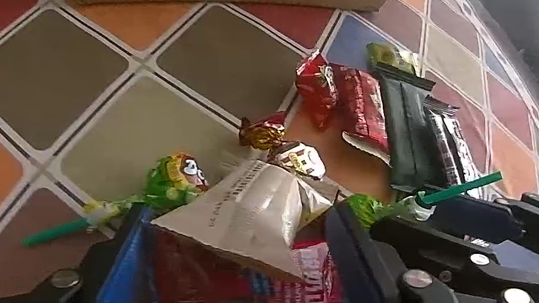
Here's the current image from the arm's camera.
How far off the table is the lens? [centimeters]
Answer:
It's 14 cm up.
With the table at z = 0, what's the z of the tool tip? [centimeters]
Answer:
The drop is 2 cm.
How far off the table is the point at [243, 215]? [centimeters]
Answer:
It's 4 cm up.
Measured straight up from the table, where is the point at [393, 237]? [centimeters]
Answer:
Its height is 4 cm.
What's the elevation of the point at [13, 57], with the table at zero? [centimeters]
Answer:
It's 0 cm up.
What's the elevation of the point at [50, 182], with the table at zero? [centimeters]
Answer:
It's 0 cm up.
